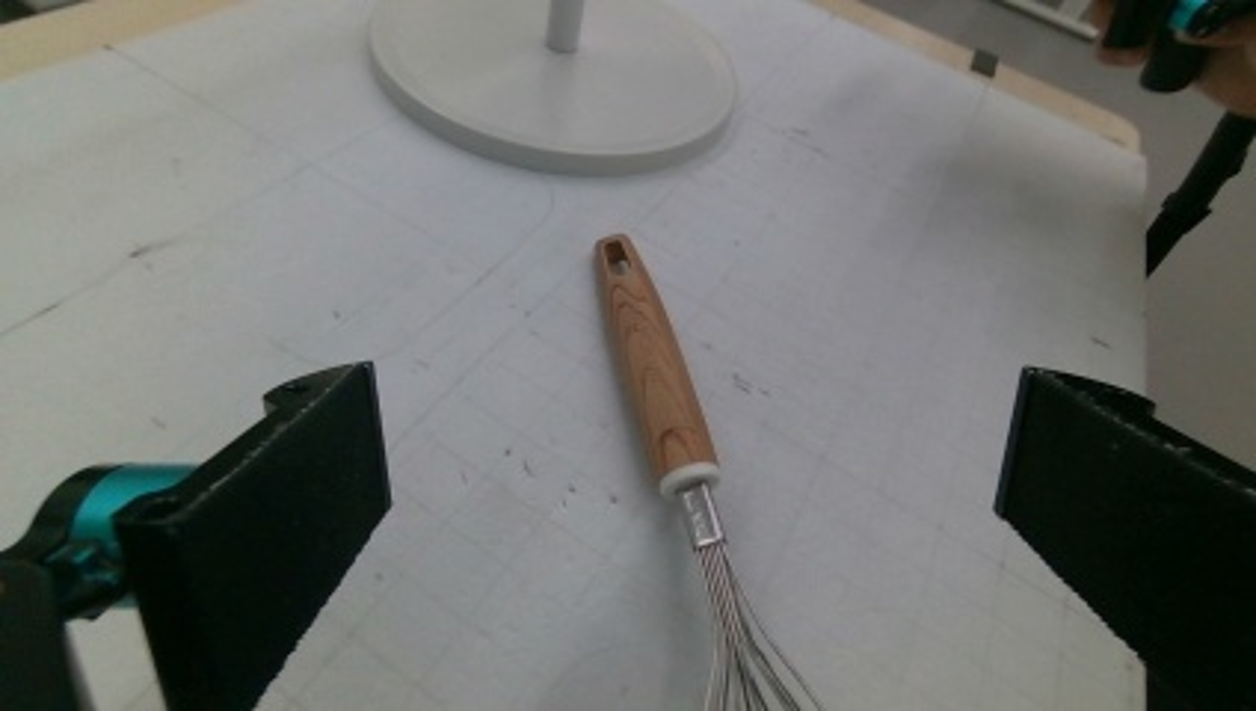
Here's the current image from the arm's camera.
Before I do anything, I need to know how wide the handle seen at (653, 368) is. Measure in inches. 0.8 in
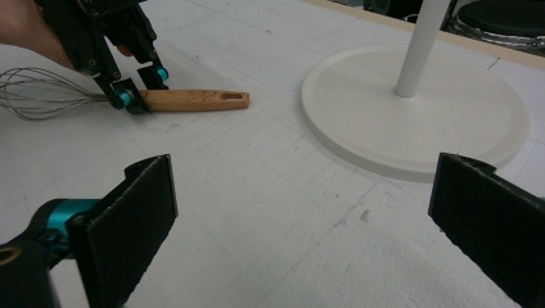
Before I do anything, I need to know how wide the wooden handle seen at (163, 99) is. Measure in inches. 0.9 in
